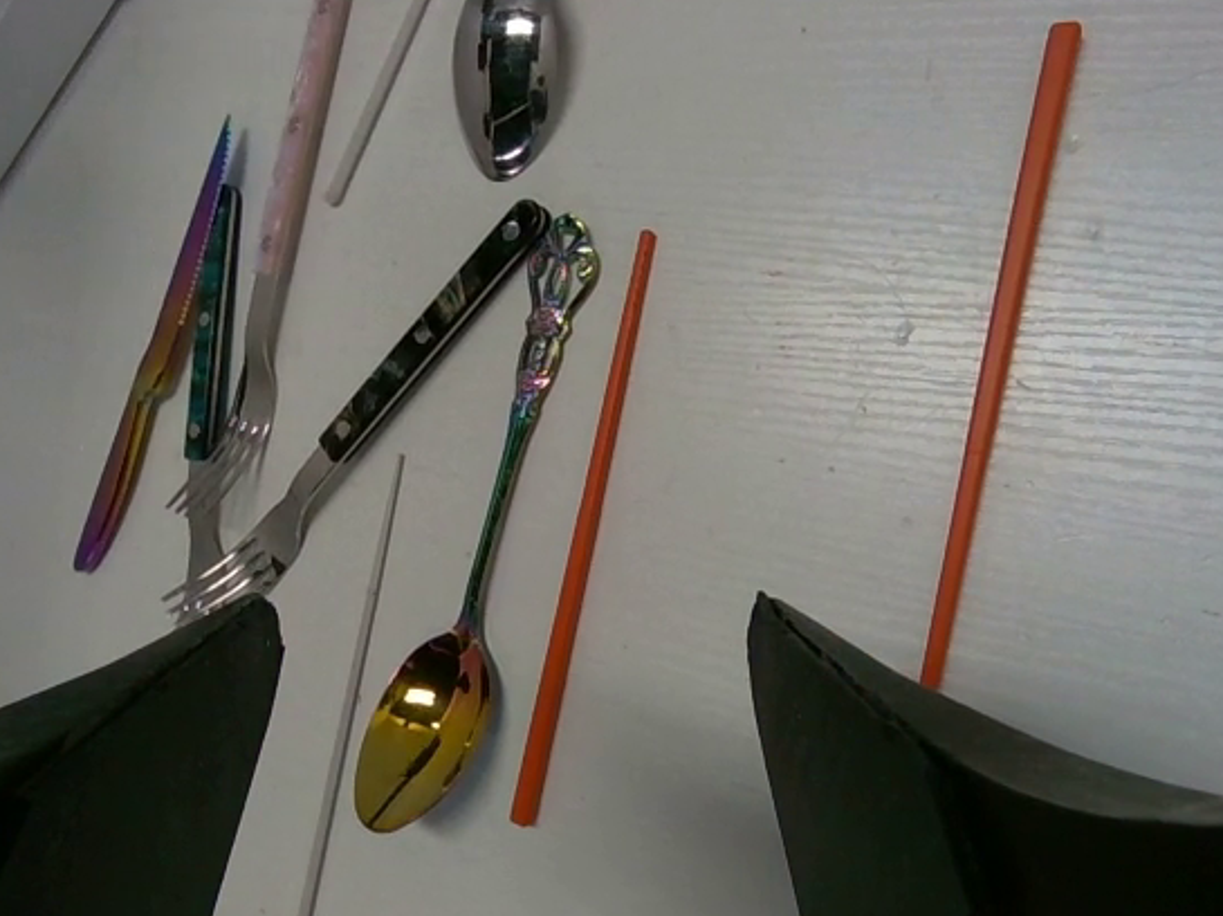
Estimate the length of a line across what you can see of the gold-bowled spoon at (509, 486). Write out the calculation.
Physical size ≈ 19.3 cm
Opposite edges: (391, 829), (592, 248)
Apparent size = √((592 − 391)² + (829 − 248)²) = 615 px
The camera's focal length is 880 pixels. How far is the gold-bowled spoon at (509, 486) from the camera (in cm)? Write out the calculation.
Depth = focal length × physical size ÷ apparent size = 880 × 19.3 ÷ 615 = 27.6 cm
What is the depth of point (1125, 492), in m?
0.20
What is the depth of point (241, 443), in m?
0.36
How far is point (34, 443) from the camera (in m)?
0.44
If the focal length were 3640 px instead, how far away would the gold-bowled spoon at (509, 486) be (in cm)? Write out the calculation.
Depth = focal length × physical size ÷ apparent size = 3640 × 19.3 ÷ 615 = 114.2 cm
